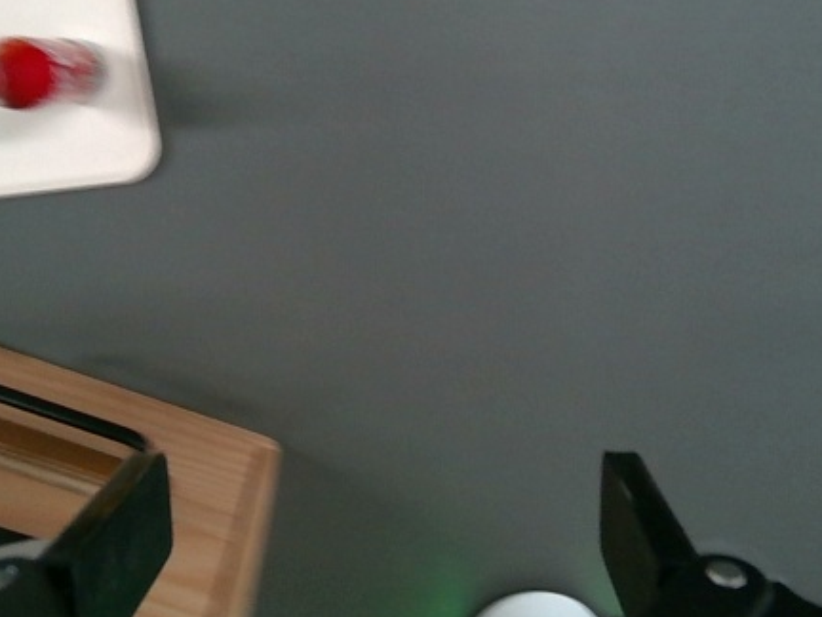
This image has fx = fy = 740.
Q1. need to line up on the bottle near (19, 71), how much each way
A rough figure will do. Spell it out.
A1. Left ten inches; up four inches

Q2. Along the gripper's pointing direction, how far is the fingertip plane from the bottle near (19, 71)? A rough figure will do. Spell it out.
A2. Thirteen inches

